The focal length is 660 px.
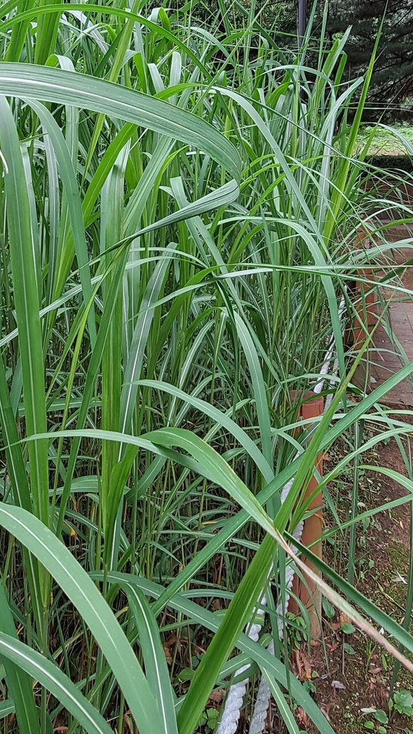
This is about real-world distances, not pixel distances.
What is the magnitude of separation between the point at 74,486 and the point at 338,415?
1.69 ft

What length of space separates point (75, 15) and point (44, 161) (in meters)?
0.28

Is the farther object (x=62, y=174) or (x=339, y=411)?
(x=339, y=411)

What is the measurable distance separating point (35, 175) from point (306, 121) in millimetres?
853

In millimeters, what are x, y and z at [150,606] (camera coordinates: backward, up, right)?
(-485, -153, -40)

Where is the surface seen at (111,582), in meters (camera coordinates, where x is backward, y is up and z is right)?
(-0.55, -0.16, -0.08)

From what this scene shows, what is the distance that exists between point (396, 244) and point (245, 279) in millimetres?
238

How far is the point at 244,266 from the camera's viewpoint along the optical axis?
708mm

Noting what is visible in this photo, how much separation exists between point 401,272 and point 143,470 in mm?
415

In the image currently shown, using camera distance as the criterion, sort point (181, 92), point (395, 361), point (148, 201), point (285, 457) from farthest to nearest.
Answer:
point (395, 361), point (285, 457), point (181, 92), point (148, 201)

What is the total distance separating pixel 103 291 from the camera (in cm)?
51

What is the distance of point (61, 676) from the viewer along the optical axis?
0.39m

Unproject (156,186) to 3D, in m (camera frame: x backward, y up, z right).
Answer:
(-0.55, 0.16, -0.04)

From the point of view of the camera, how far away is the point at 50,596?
482mm

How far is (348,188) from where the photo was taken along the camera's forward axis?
1.07m

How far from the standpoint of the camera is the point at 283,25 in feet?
16.3

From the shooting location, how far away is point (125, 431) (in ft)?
1.78

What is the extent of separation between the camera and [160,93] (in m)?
0.52

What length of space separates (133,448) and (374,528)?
118 centimetres

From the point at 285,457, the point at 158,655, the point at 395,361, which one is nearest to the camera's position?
the point at 158,655

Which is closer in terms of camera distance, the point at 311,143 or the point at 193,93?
the point at 193,93

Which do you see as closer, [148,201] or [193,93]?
[148,201]

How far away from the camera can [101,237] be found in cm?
49
